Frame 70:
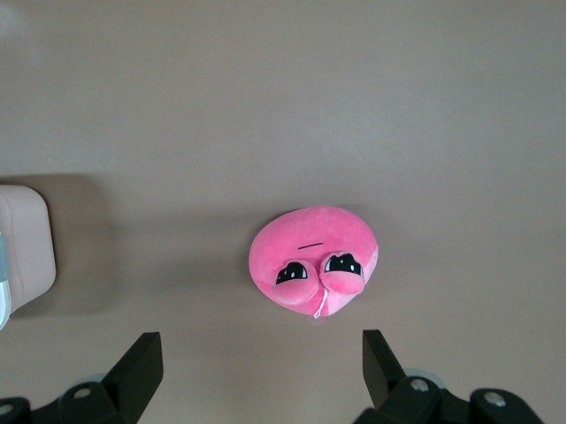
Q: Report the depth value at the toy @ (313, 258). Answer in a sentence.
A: Looking through the camera, the toy @ (313, 258) is about 44.5 centimetres away.
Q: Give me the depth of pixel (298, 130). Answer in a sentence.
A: The camera's distance to pixel (298, 130) comes out to 56.2 centimetres.
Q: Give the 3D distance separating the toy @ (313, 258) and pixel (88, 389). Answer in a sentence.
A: As the crow flies, the toy @ (313, 258) to pixel (88, 389) is 35.3 centimetres.
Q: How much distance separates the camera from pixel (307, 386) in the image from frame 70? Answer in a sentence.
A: The camera sees pixel (307, 386) in the image from frame 70 at a depth of 62.1 centimetres.
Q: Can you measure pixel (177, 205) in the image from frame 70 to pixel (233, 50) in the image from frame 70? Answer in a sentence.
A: Between pixel (177, 205) in the image from frame 70 and pixel (233, 50) in the image from frame 70, the distance is 27.2 centimetres.
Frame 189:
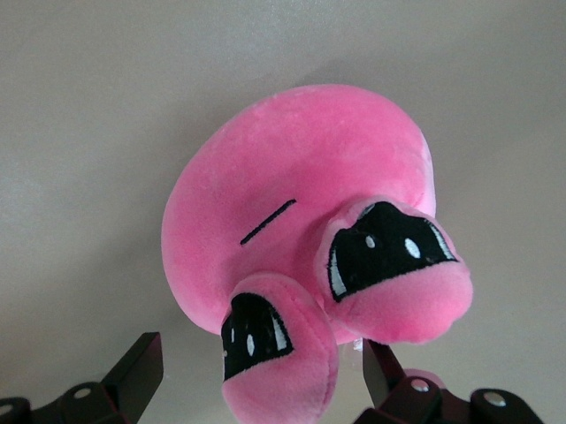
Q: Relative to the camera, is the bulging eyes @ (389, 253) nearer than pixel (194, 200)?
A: Yes.
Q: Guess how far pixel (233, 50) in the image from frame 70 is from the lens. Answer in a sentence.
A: Pixel (233, 50) in the image from frame 70 is at a depth of 55.0 centimetres.
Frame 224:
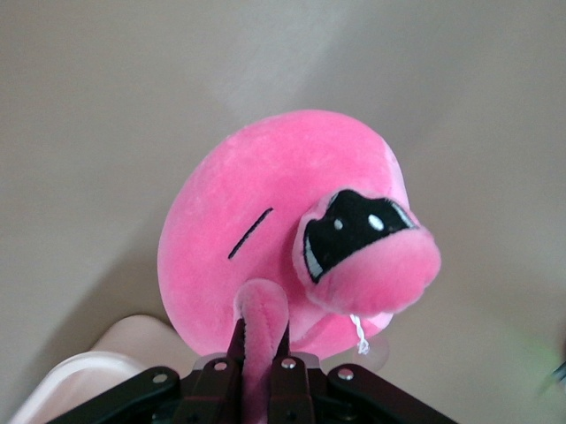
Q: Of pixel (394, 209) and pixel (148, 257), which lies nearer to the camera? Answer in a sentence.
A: Of pixel (394, 209) and pixel (148, 257), the one in front from the camera's view is pixel (394, 209).
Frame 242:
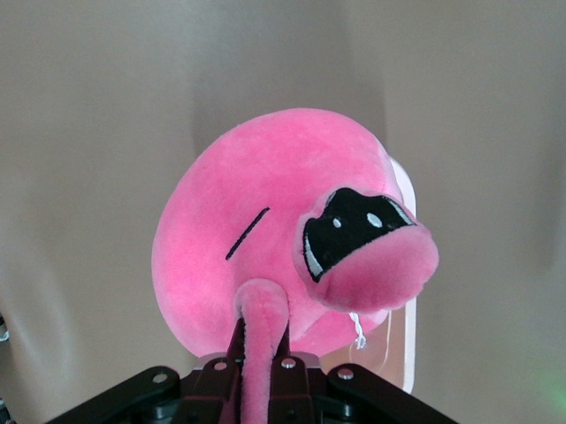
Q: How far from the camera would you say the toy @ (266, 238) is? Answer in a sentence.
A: Relative to the camera, the toy @ (266, 238) sits at a depth of 16.9 centimetres.
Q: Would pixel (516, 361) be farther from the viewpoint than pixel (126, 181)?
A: Yes.
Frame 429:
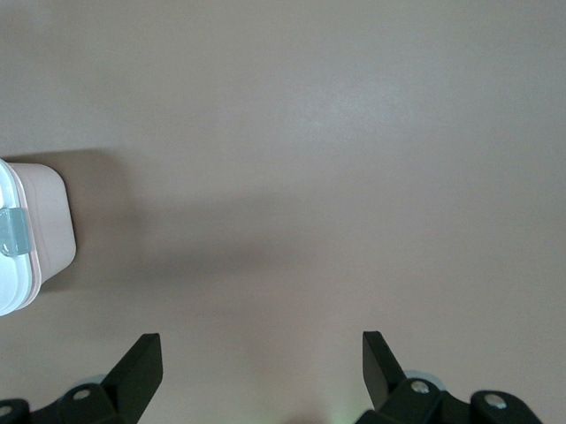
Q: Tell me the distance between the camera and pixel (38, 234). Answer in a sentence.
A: Pixel (38, 234) lies at roughly 51.6 centimetres from the camera.
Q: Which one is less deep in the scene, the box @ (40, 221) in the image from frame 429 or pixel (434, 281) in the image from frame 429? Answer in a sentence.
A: Of the box @ (40, 221) in the image from frame 429 and pixel (434, 281) in the image from frame 429, nearest the camera position is the box @ (40, 221) in the image from frame 429.
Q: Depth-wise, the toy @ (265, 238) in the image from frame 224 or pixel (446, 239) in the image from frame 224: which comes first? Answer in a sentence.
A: Checking the toy @ (265, 238) in the image from frame 224 against pixel (446, 239) in the image from frame 224, the one with less depth is the toy @ (265, 238) in the image from frame 224.
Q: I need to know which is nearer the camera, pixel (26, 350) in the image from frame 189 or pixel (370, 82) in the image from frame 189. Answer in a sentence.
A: Looking at pixel (26, 350) in the image from frame 189 and pixel (370, 82) in the image from frame 189, the camera sits closer to pixel (370, 82) in the image from frame 189.
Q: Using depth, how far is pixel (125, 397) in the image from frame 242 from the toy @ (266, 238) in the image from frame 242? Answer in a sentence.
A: In the real scene, pixel (125, 397) in the image from frame 242 and the toy @ (266, 238) in the image from frame 242 are separated by 8.9 centimetres, point to point.
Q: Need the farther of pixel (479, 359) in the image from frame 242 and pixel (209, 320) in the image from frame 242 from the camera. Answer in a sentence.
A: Between pixel (479, 359) in the image from frame 242 and pixel (209, 320) in the image from frame 242, the more distant from the lens is pixel (479, 359) in the image from frame 242.
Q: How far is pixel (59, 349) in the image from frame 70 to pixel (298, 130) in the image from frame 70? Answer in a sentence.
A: The real-world distance between pixel (59, 349) in the image from frame 70 and pixel (298, 130) in the image from frame 70 is approximately 59.9 centimetres.
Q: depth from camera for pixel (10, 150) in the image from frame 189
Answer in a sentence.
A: The camera sees pixel (10, 150) in the image from frame 189 at a depth of 26.4 centimetres.
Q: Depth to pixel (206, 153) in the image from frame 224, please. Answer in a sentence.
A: In camera coordinates, pixel (206, 153) in the image from frame 224 has a depth of 44.7 centimetres.
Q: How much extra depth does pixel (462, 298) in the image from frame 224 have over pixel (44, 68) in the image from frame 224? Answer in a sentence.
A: Seen from the camera, pixel (462, 298) in the image from frame 224 lies further off than pixel (44, 68) in the image from frame 224 by about 11.6 centimetres.
